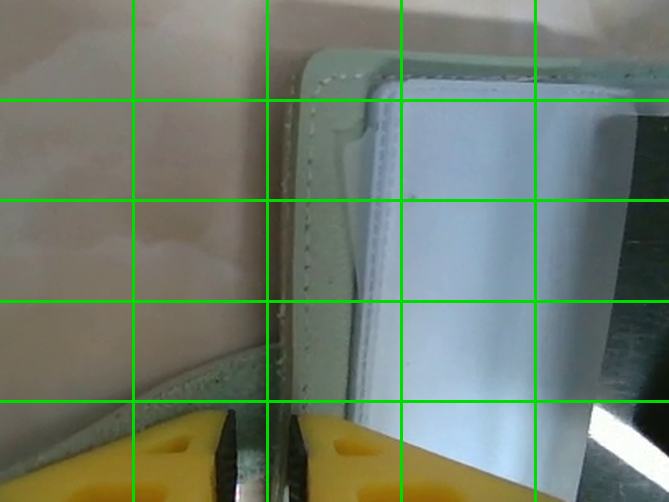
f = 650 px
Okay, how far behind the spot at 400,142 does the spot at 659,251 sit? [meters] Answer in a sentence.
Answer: The depth gap between the spot at 400,142 and the farther spot at 659,251 is 0.026m.
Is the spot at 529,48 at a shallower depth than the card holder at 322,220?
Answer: no
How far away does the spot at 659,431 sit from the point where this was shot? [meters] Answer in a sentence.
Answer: Looking through the camera, the spot at 659,431 is about 0.133m away.
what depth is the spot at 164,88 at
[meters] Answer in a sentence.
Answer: The spot at 164,88 appears at a camera distance of 0.079m.
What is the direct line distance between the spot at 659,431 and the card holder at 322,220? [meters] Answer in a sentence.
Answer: Measured in 3D, the distance from the spot at 659,431 to the card holder at 322,220 is 0.082m.
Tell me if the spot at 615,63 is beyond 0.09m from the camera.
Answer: yes
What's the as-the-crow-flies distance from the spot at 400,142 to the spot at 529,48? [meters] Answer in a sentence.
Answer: Measured in 3D, the distance from the spot at 400,142 to the spot at 529,48 is 0.037m.
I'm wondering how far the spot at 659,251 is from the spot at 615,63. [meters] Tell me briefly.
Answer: Straight-line distance, the spot at 615,63 to the spot at 659,251: 0.037m.
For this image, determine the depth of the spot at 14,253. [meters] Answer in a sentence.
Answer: The spot at 14,253 lies at roughly 0.073m from the camera.
